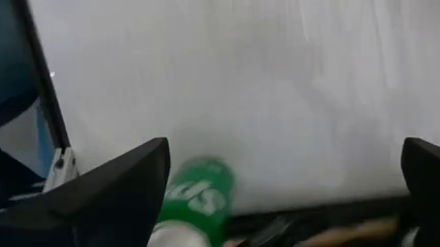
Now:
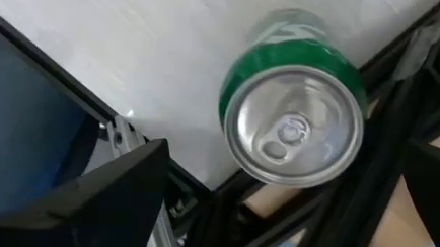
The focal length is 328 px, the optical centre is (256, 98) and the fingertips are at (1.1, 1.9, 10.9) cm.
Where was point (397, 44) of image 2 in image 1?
[265, 217]
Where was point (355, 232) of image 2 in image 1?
out of view
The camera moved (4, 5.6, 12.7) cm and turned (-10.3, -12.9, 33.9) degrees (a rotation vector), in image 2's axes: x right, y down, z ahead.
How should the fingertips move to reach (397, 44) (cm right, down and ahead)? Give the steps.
In image 1: (265, 217)
Lens distortion: small
With the camera's turn undone = (265, 217) rotated by (10.3, 12.9, -33.9) degrees = (384, 115)
Disparity in y = 115 - 44 = 71 px
Pixels from centre = 115 - 98 = 17 px
Depth = (focal length * move down - pixels from centre * move ahead) / disparity = (328 * 5.6 - 17 * 12.7) / 71 = (1836.8 - 215.9) / 71 = 1620.9 / 71 = 22.8 cm
Right of the camera = (x - centre x) * depth / focal length = (397 - 256) * 22.8 / 328 = 9.8 cm
Down from the camera = (y - centre y) * depth / focal length = (44 - 98) * 22.8 / 328 = -3.8 cm
From the fingertips = (right, down, depth) - fingertips = (9.8, -3.8, 22.8) - (1.1, 1.9, 10.9) = (8.7, -5.7, 11.9) cm
Is that point where the fingertips would close? no
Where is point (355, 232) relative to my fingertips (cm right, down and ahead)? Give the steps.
In image 1: out of view, so can't triangulate
Estimated depth ~ 14.2 cm
Right of the camera = (x - centre x) * depth / focal length = (355 - 256) * 14.2 / 328 = 4.3 cm
Down from the camera = (y - centre y) * depth / focal length = (232 - 98) * 14.2 / 328 = 5.8 cm
From the fingertips = (right, down, depth) - fingertips = (4.3, 5.8, 14.2) - (1.1, 1.9, 10.9) = (3.2, 3.9, 3.3) cm
Is that point where the fingertips would close? no
